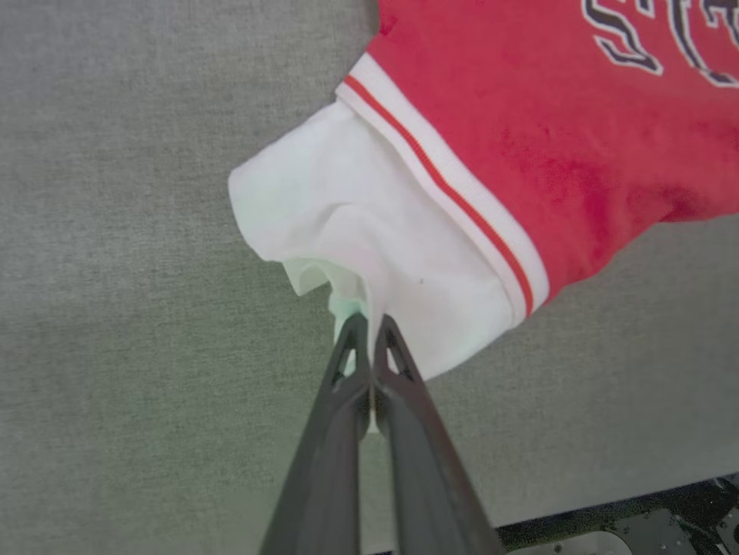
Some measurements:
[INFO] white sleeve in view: yep
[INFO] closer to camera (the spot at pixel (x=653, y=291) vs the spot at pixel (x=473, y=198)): spot at pixel (x=473, y=198)
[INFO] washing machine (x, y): not found
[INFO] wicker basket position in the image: not in this picture
